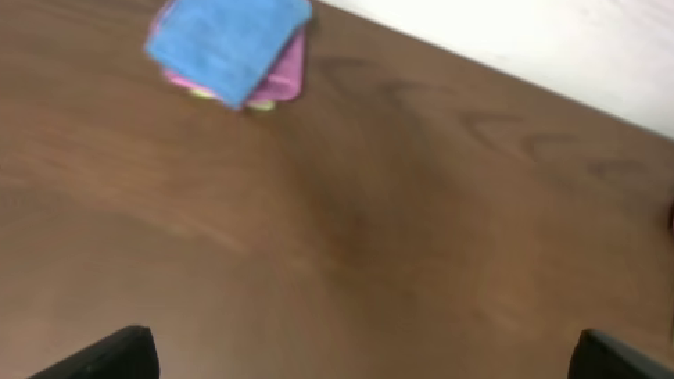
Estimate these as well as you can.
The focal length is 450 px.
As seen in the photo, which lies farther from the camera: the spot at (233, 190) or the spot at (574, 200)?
spot at (574, 200)
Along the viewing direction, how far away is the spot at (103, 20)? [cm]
51.8
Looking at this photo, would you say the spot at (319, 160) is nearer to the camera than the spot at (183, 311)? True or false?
False
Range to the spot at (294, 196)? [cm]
49.1
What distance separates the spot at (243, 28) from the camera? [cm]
45.9
